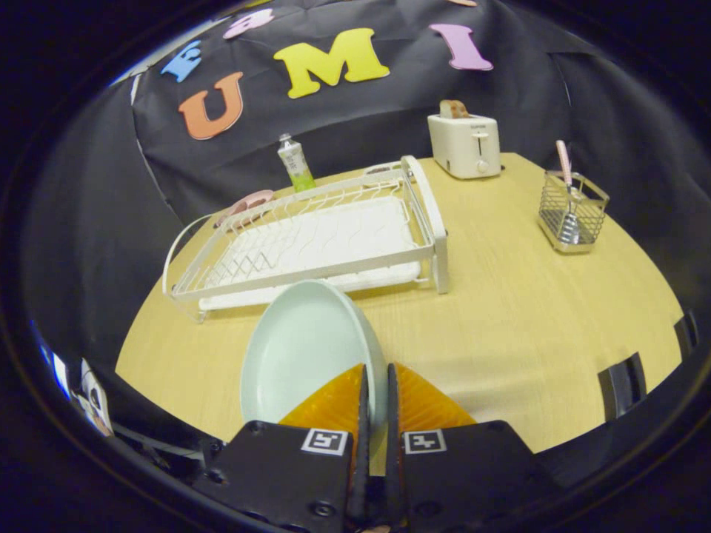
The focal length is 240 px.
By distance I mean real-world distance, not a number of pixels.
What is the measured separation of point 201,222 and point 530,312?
124.4cm

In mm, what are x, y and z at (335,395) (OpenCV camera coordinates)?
(-12, 73, 101)

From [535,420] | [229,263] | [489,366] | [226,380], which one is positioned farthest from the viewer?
[229,263]

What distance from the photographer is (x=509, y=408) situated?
0.14 metres

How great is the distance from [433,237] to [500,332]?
0.14 m

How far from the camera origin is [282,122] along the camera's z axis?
665 millimetres

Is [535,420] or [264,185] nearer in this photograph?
[535,420]

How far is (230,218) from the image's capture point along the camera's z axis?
1.542ft

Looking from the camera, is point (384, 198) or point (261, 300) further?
point (384, 198)

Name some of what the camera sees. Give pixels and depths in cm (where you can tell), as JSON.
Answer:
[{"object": "plate", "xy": [301, 348], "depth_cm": 21.8}, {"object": "spoon", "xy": [564, 162], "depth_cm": 21.4}, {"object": "rack", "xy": [316, 237], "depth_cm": 43.0}, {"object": "table", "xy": [531, 326], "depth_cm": 19.7}, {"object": "basket", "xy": [572, 215]}]

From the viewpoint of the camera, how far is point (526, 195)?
1.314ft

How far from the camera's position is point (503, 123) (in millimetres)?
567

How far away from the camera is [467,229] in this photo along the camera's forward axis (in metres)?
0.36

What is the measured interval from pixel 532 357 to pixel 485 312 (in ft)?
0.27

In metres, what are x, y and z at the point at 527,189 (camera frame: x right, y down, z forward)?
(0.394, -0.214, 0.421)

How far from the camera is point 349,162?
773 millimetres

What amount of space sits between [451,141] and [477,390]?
1.778ft

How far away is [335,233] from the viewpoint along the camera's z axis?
1.384ft
